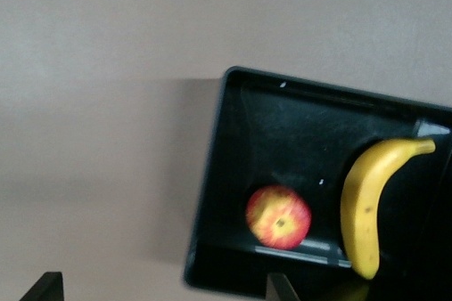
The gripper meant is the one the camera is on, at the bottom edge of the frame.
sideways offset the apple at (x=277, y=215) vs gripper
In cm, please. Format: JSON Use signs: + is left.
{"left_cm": -11.3}

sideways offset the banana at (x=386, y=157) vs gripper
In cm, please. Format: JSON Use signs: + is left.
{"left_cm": -24.2}

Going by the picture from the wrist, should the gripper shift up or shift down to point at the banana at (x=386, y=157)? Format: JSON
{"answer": "up"}

